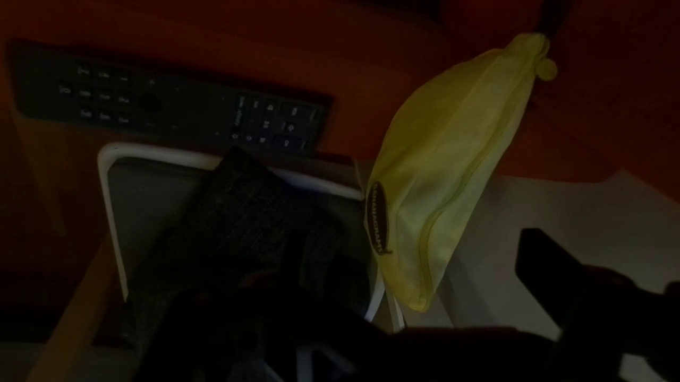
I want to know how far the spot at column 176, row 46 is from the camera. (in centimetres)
Approx. 23.3 cm.
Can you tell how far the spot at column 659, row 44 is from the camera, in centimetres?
Approx. 22.7 cm.
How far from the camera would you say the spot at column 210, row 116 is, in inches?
Approx. 9.4 in.
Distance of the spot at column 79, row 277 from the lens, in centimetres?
Approx. 131.4 cm.
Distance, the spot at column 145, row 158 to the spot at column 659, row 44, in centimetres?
Approx. 53.1 cm.
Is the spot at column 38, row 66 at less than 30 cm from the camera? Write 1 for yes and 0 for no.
1
